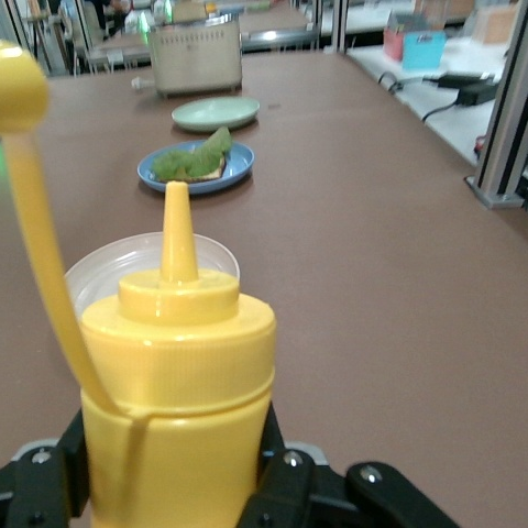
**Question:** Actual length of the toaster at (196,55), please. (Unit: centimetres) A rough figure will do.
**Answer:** 25

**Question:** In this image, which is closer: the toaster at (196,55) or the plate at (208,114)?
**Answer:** plate

